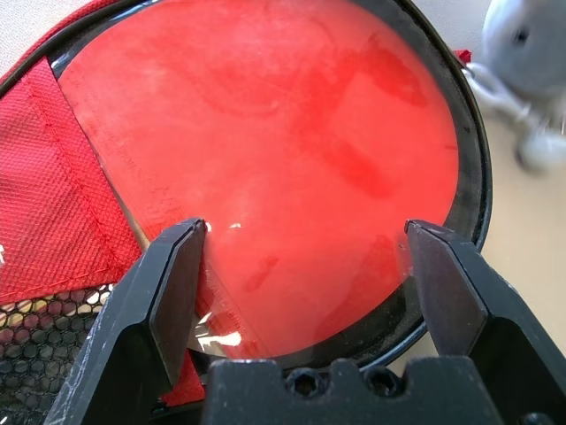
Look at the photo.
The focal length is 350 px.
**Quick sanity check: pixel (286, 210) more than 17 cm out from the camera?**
No

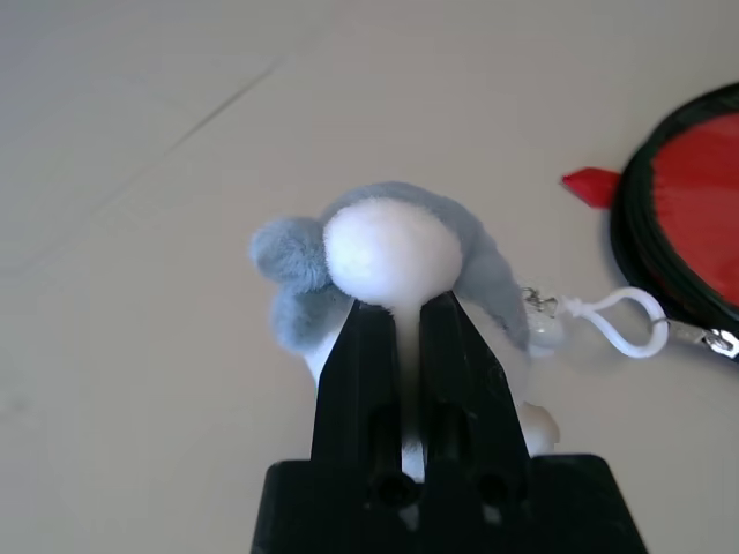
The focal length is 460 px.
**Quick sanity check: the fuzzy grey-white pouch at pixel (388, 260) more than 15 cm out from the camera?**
No

